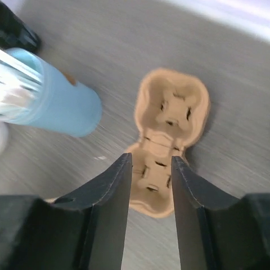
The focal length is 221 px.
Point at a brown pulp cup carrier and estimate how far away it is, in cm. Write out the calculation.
Position in the image: (168, 132)
Edges: (143, 213), (181, 73)
Size in pixels = √((181 − 143)² + (213 − 73)²) = 145 px
Real size ≈ 21.0 cm
Distance from the camera = focal length × real size / size in pixels = 221 × 21.0 / 145 = 32.0 cm
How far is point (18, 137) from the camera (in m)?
0.494
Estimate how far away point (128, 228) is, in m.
0.388
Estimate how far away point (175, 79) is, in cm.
31.3
